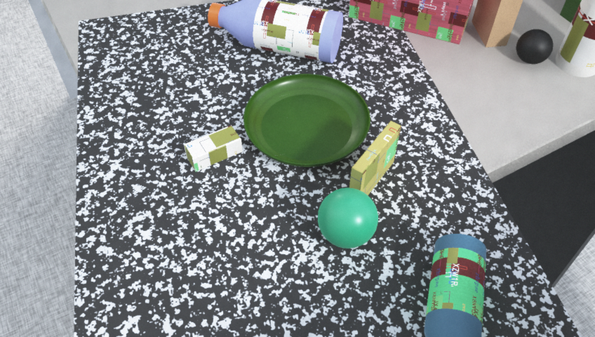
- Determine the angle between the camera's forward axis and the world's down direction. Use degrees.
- 39 degrees
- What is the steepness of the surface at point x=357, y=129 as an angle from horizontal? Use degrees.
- 27 degrees
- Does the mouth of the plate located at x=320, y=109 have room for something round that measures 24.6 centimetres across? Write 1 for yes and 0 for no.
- 0
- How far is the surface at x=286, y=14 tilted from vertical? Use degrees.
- 70 degrees
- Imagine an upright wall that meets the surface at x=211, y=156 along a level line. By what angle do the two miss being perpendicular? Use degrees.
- 90 degrees
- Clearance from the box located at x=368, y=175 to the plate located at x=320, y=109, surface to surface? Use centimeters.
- 2.4 centimetres
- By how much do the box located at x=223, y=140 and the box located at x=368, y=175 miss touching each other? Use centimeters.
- 13.1 centimetres
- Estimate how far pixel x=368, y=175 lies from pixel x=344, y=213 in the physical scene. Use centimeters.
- 6.2 centimetres
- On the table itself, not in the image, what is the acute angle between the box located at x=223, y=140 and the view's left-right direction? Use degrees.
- 31 degrees
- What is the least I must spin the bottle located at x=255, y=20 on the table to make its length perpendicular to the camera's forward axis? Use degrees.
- 17 degrees
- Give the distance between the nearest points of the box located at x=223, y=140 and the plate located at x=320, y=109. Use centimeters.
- 0.9 centimetres
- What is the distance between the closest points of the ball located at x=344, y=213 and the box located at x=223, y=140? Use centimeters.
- 12.3 centimetres
